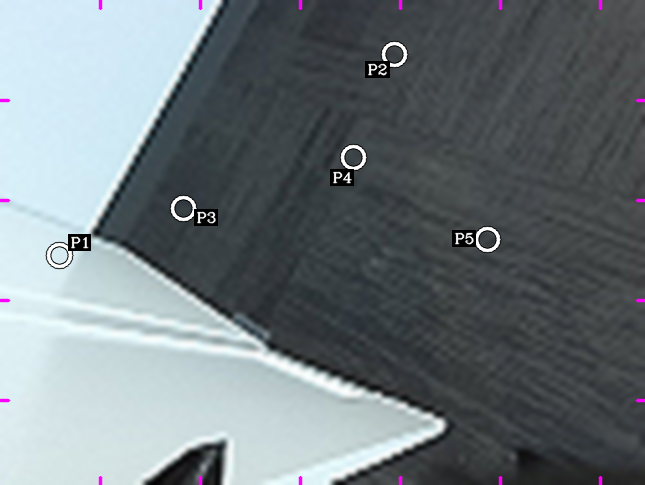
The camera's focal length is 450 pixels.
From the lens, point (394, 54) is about 1016 mm away.
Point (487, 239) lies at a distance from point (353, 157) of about 330 mm.
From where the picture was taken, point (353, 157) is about 981 mm away.
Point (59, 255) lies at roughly 758 mm from the camera.
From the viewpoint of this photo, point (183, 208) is 1135 mm away.
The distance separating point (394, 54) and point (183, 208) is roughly 626 mm.
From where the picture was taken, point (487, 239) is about 824 mm away.
